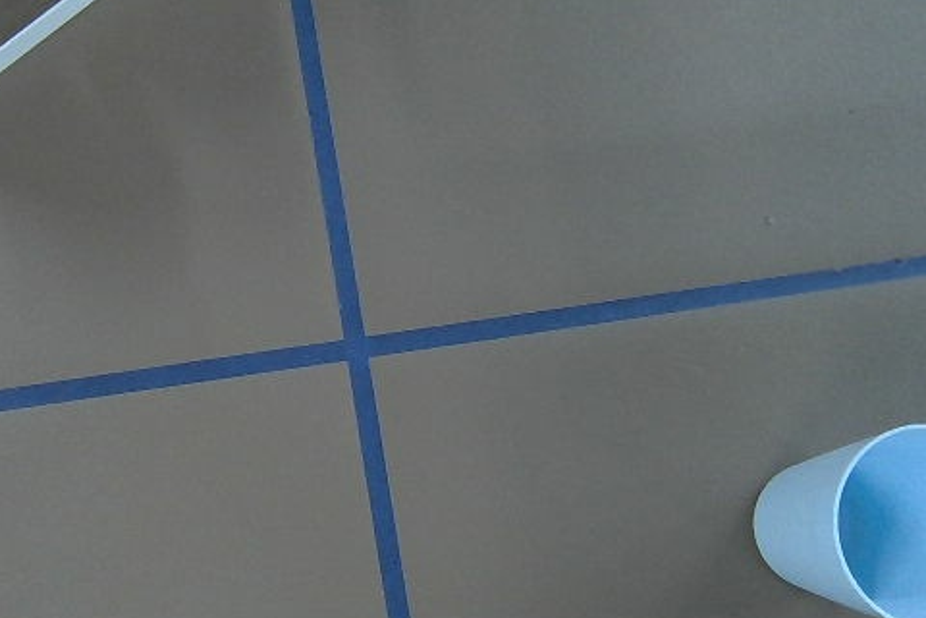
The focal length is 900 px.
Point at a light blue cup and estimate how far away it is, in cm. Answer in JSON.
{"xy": [855, 526], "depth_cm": 41.4}
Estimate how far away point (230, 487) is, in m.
0.408
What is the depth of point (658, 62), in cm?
43.6
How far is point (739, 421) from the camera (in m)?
0.421
